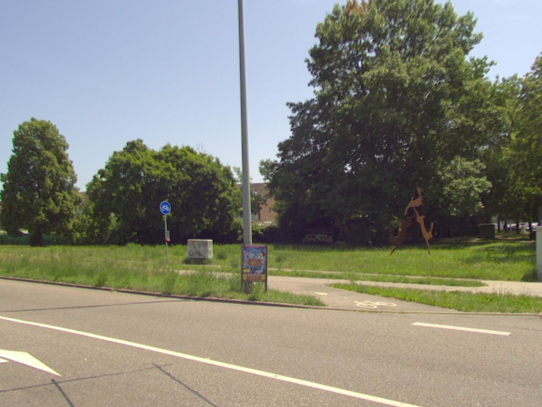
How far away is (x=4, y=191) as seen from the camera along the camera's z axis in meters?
56.3

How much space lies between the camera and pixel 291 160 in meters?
46.9

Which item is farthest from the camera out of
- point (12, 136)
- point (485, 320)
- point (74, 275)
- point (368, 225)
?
point (12, 136)

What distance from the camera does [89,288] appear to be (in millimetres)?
14196

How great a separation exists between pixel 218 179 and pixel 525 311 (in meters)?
40.5

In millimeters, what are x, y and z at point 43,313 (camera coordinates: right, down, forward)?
(-4534, 2126, 9699)

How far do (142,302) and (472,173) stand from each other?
3123cm

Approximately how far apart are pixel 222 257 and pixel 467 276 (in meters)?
12.5

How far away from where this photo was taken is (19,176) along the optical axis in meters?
56.9

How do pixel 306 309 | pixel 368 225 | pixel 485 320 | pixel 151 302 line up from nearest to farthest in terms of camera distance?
pixel 485 320 < pixel 306 309 < pixel 151 302 < pixel 368 225

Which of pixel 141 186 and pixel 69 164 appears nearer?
pixel 141 186

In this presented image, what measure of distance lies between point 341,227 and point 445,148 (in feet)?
51.1

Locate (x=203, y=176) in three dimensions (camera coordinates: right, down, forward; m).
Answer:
(-6.58, -2.50, 47.90)

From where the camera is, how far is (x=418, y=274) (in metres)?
17.6

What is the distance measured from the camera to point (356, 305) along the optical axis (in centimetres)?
1011

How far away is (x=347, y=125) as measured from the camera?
1515 inches

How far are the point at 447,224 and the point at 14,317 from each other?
43.0 m

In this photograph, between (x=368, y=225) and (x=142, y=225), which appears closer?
(x=368, y=225)

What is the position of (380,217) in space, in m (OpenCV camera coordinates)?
(8.13, 0.99, 37.27)

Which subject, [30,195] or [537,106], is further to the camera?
[30,195]

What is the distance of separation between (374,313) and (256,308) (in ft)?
7.72

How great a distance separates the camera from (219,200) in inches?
1929

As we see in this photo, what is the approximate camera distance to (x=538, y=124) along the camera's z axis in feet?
70.9
